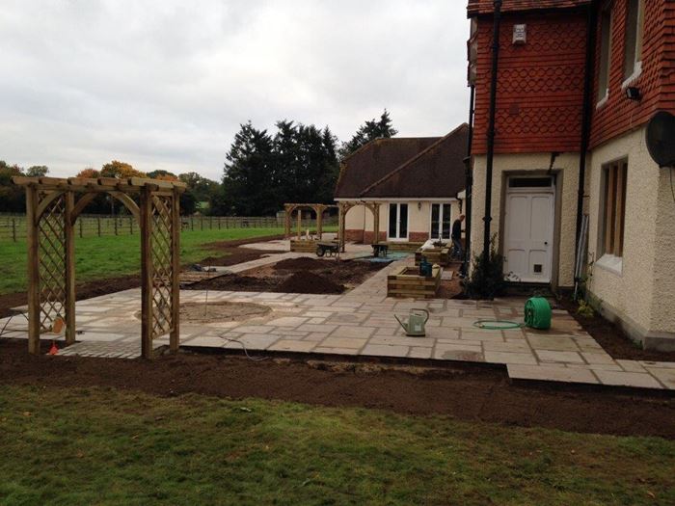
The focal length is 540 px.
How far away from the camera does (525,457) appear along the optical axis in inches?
146

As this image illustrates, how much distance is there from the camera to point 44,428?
4.18m

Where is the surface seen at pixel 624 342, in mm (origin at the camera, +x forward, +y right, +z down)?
(6844, 3661, 1144)

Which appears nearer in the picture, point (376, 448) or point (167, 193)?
point (376, 448)

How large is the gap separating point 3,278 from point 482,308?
10960 mm

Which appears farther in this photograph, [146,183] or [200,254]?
[200,254]

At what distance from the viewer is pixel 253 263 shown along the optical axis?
56.1ft

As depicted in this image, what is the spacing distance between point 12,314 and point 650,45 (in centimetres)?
991

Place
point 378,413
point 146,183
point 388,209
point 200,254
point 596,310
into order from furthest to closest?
point 388,209
point 200,254
point 596,310
point 146,183
point 378,413

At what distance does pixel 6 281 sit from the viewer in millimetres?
12039

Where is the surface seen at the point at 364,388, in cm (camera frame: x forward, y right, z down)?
(520, 27, 132)

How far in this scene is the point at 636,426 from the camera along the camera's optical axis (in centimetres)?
430

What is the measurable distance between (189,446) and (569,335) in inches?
212

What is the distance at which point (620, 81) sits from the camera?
7.95 metres

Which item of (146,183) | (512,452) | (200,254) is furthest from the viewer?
(200,254)

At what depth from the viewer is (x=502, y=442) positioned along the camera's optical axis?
396 centimetres

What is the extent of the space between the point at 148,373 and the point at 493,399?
348 centimetres

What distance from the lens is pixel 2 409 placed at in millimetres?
4602

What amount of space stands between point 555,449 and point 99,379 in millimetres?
4288

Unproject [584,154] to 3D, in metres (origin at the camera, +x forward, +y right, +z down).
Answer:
(9.71, 4.48, -1.78)

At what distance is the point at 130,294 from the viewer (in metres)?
10.7

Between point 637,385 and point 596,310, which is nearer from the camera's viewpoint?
point 637,385

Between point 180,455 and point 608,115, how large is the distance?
7921mm
